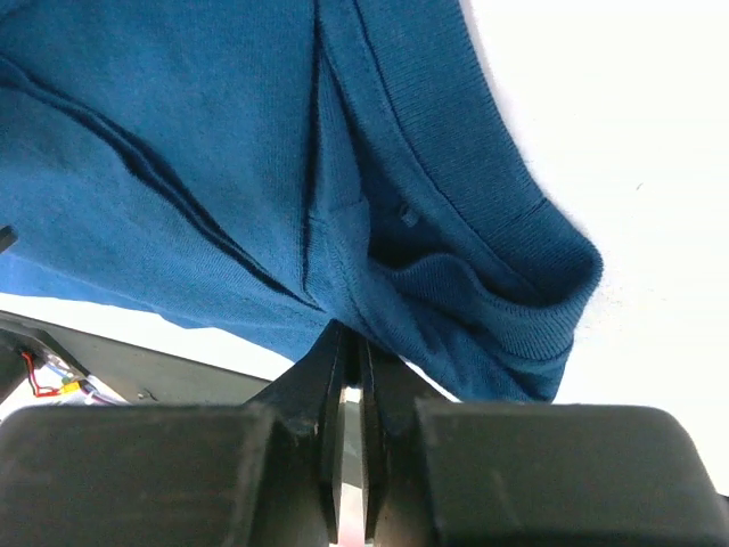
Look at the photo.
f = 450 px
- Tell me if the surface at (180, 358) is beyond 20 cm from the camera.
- Yes.
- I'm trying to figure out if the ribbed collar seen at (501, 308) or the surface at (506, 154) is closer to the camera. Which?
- The surface at (506, 154).
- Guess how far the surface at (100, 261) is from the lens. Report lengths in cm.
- 16.5 cm.
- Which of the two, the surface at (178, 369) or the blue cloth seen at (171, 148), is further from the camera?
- The surface at (178, 369).
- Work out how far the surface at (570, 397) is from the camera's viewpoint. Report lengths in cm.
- 13.7 cm.
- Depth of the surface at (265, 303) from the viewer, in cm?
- 14.7 cm.
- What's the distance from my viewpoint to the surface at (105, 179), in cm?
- 12.6 cm.
